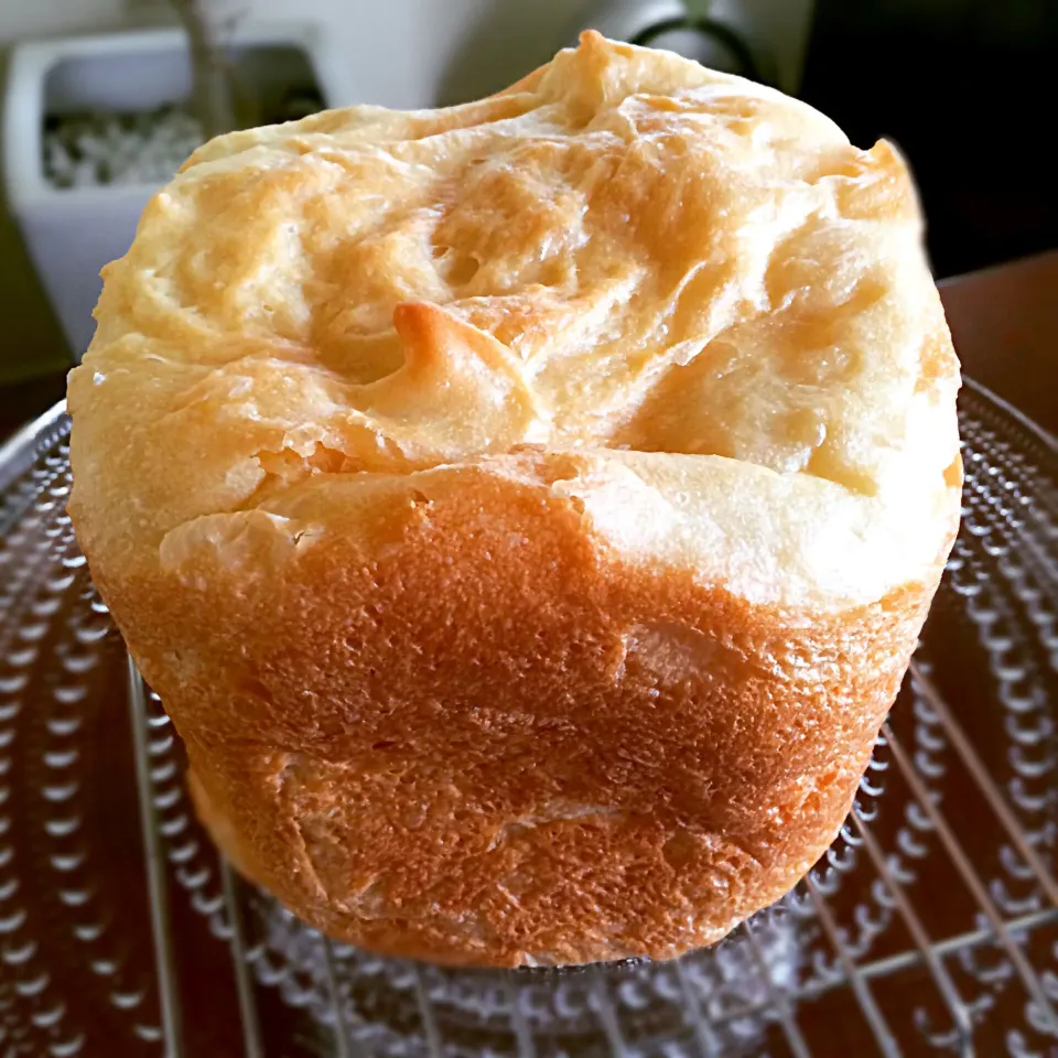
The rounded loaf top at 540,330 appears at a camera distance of 27 cm.
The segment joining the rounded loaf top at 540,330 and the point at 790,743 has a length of 7 cm.
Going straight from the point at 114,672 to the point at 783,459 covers 16 cm.
